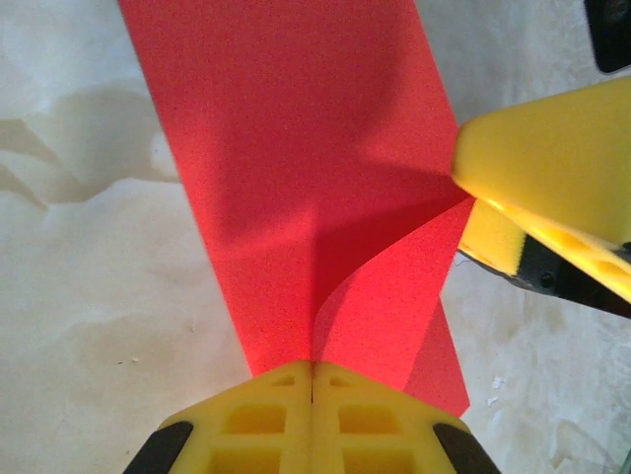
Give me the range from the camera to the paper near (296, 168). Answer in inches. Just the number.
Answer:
5.2
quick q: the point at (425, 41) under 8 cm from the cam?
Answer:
No.
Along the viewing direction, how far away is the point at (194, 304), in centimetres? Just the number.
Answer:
10.7
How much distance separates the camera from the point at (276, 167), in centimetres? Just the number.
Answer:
12.7
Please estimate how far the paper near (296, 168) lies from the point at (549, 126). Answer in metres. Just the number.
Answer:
0.075
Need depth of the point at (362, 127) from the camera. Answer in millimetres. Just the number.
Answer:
152
